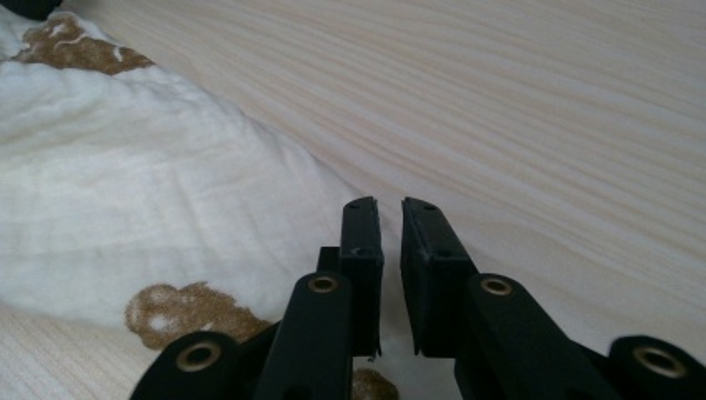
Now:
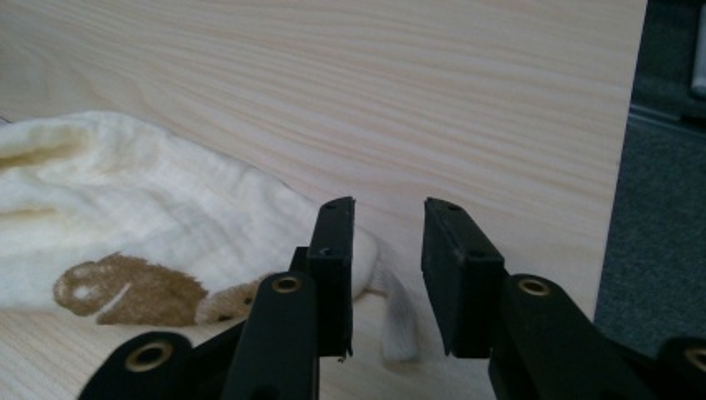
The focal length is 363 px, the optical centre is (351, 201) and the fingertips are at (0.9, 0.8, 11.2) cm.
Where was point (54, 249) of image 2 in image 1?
[117, 251]
